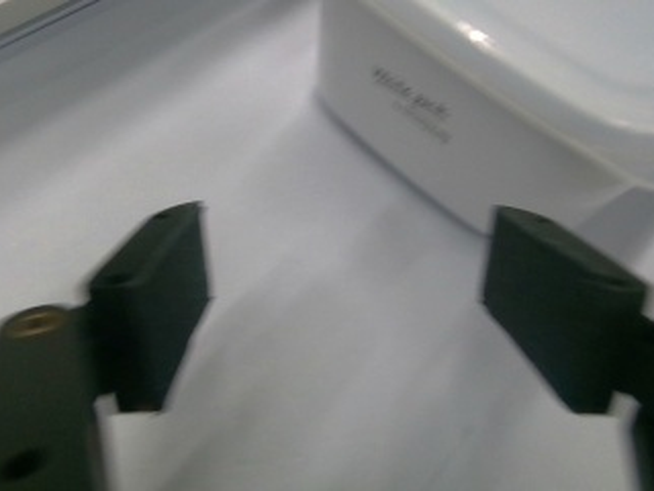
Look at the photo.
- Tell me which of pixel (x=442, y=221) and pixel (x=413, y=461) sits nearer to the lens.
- pixel (x=413, y=461)
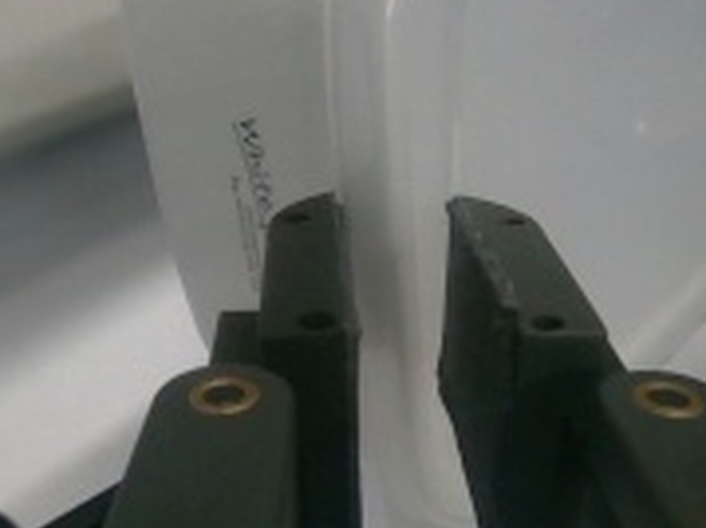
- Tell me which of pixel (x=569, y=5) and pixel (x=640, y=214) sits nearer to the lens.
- pixel (x=569, y=5)
